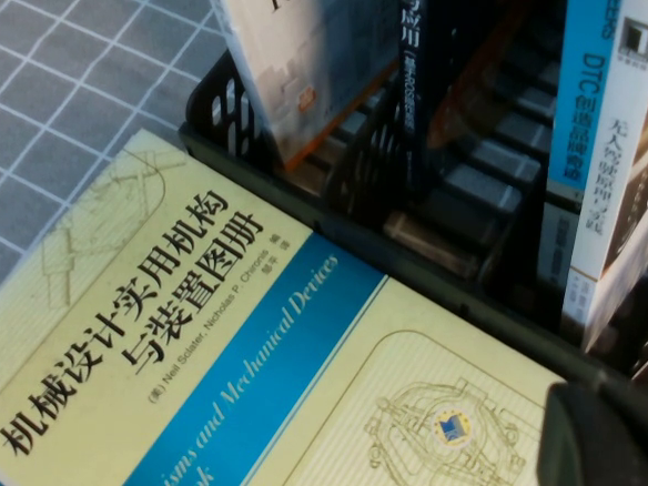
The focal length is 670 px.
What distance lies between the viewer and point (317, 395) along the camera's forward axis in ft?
0.992

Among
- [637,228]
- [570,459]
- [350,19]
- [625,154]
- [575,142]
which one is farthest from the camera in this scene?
[350,19]

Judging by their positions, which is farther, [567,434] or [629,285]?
[629,285]

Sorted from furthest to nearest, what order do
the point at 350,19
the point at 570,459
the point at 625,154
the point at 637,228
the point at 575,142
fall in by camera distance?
1. the point at 350,19
2. the point at 637,228
3. the point at 575,142
4. the point at 625,154
5. the point at 570,459

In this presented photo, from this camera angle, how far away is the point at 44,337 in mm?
324

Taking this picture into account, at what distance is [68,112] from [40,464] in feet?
0.819

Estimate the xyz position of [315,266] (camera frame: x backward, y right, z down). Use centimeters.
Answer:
(-32.8, -0.4, 1.2)

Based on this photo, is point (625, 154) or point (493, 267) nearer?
point (625, 154)

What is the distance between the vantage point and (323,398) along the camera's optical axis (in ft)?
0.990

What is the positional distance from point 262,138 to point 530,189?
16.6 cm

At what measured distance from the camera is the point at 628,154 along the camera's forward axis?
0.204m

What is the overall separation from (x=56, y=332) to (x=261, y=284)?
3.96 inches

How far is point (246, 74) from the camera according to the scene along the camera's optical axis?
1.110 ft

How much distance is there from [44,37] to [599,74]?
1.329ft

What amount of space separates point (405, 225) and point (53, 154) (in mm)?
237

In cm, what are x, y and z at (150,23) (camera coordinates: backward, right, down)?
(-48.1, -12.3, -15.5)

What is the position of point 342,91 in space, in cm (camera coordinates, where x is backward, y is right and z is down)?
(-40.2, 1.1, -9.0)

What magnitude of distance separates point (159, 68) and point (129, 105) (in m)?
0.034

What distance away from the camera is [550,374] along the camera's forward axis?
298mm

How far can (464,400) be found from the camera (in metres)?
0.296

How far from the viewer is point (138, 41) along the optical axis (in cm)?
47.7

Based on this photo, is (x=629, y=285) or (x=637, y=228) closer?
(x=637, y=228)

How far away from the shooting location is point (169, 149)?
363mm
